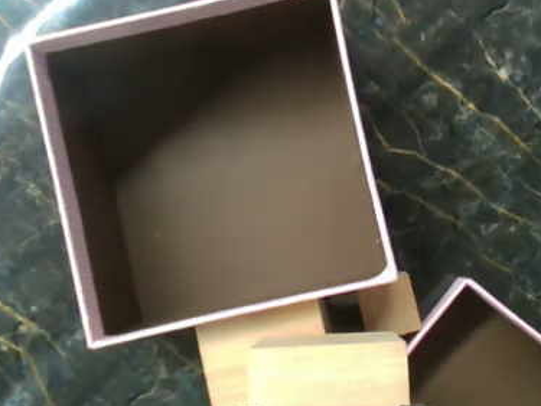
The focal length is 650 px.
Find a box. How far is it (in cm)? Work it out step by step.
Pixel: (222, 216)
Edges: (57, 193), (360, 127)
Size in the image = sqrt((360 - 57)^2 + (193 - 127)^2) = 310 px
Physical size ≈ 16.1 cm
Distance = focal length * physical size / size in the image = 650 * 16.1 / 310 = 33.8 cm
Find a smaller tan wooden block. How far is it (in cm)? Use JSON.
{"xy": [228, 337], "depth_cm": 31.0}
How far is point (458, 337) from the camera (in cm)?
35.9
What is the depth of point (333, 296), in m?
0.366
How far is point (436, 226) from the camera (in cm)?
36.5
